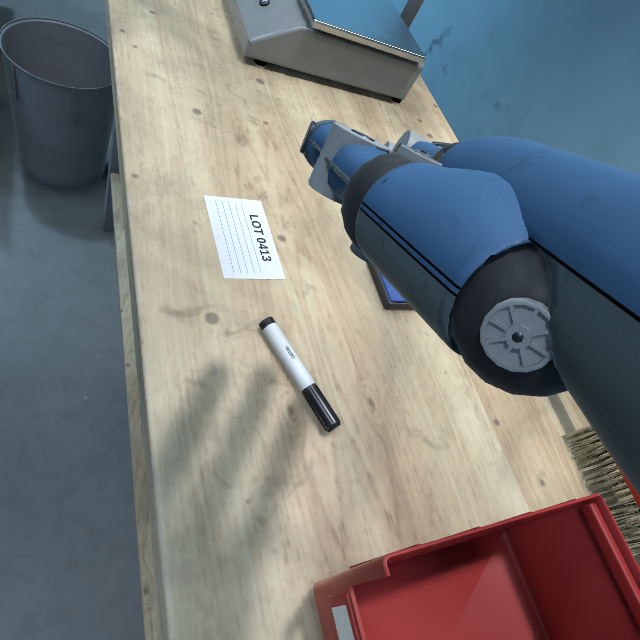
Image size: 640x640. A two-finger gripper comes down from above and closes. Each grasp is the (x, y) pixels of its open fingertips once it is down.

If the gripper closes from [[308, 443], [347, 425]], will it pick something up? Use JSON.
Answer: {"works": false, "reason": "off_balance"}

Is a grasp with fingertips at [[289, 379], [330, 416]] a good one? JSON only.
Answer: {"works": false, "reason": "too_narrow"}

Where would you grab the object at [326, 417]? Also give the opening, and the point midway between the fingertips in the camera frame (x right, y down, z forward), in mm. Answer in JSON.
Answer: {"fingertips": [[281, 381], [309, 369]], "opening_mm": 37, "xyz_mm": [-25, 58, 499]}

